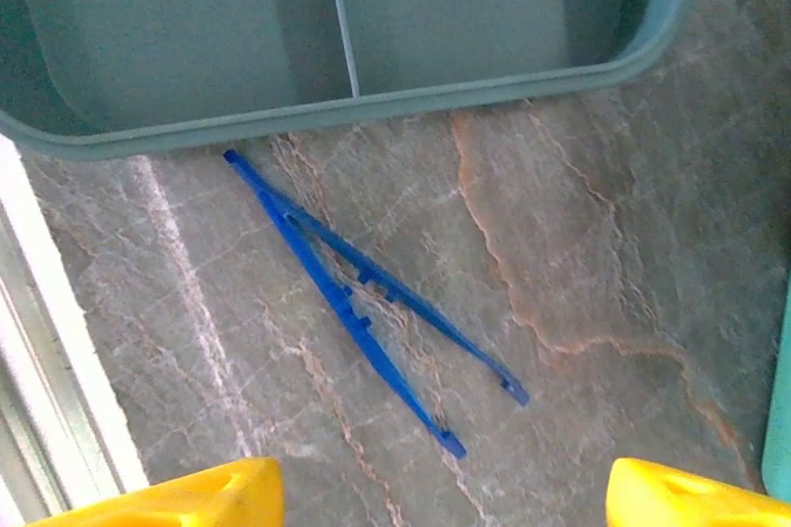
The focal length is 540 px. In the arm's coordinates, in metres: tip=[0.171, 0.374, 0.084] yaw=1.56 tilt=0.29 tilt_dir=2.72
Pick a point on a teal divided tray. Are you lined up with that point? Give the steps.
Teal divided tray: at (414, 94)
Spot straight below the gripper: (420, 357)
Gap right in the picture ≈ -0.003 m
Gap up in the picture ≈ 0.070 m
Picture right, in the arm's axes = (cos(yaw), sin(yaw)) = (cos(1.56), sin(1.56)) = (0.011, 1.000)
Picture up, in the arm's axes = (-sin(yaw), cos(yaw)) = (-1.000, 0.011)
Move = gap right × picture right + gap up × picture up = -0.003 × (0.011, 1.000) + 0.070 × (-1.000, 0.011) = (-0.070, -0.002) m
Target = tip + move = (0.171, 0.374) + (-0.070, -0.002) = (0.101, 0.372) m
Length of the move = √((-0.070)² + (-0.002)²) = 0.070 m
Lined up (within 0.02 m)? 0.070 ≥ 0.02, so no
